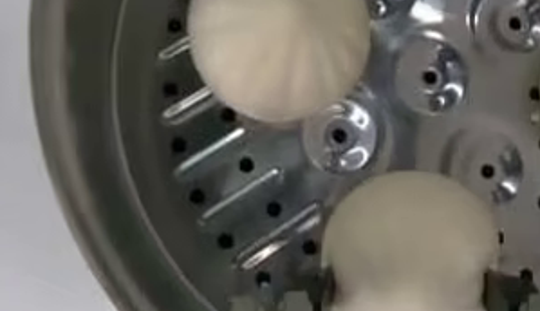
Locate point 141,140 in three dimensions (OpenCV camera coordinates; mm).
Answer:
(-52, -7, 262)

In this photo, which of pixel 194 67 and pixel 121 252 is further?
pixel 194 67

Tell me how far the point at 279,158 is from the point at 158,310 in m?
0.087

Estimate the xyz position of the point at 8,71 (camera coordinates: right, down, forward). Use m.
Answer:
(-0.168, -0.055, 0.422)

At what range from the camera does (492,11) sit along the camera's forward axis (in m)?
0.269

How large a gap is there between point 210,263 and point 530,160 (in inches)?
5.99

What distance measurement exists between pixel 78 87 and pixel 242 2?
0.221ft

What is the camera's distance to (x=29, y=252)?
41.4 centimetres

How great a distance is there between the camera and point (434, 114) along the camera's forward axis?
26.6 centimetres

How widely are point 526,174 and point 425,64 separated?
7.1 centimetres

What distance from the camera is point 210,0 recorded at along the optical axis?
0.788ft

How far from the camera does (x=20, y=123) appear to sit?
0.420m

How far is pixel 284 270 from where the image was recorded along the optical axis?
10.26 inches

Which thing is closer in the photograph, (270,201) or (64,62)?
(64,62)

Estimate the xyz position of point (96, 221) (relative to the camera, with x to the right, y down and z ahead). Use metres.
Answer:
(-0.055, 0.021, 0.206)

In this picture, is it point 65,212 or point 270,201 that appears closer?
point 65,212

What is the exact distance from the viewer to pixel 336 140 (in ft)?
0.874

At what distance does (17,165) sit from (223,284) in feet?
0.724

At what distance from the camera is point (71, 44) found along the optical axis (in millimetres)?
214

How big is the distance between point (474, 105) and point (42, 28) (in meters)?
0.178

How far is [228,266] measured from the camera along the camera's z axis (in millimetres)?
258
